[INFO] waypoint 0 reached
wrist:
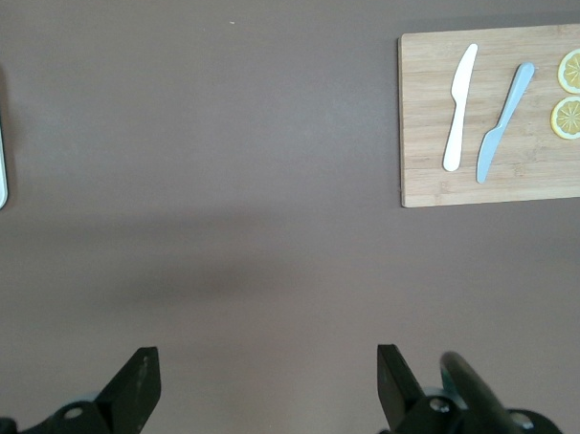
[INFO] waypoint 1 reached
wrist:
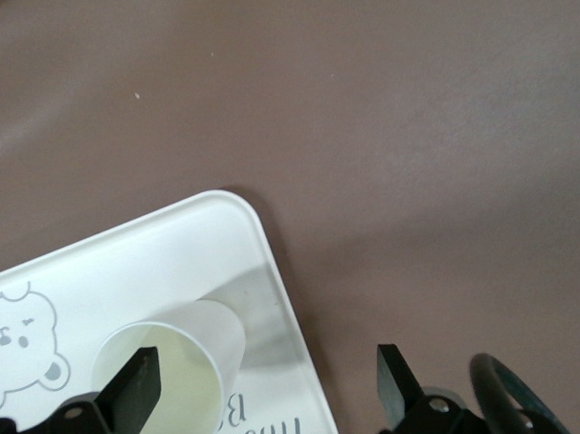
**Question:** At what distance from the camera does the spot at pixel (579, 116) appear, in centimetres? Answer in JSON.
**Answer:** {"answer_cm": 23.7}

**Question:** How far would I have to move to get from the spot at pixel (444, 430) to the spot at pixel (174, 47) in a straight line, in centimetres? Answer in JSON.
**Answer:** {"answer_cm": 28.1}

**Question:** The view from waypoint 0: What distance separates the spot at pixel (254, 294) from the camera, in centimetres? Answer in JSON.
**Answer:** {"answer_cm": 55.7}

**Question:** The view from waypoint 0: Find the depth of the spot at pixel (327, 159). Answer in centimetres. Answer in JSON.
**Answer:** {"answer_cm": 53.1}

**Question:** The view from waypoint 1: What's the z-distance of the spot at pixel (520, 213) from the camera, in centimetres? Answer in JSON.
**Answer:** {"answer_cm": 24.4}

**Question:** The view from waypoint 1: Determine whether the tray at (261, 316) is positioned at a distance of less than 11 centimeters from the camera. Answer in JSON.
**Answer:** {"answer": false}

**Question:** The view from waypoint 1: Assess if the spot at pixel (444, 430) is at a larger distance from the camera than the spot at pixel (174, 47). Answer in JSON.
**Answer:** {"answer": false}

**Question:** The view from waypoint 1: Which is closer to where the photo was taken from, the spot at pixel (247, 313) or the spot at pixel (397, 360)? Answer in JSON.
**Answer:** {"answer": "spot at pixel (397, 360)"}

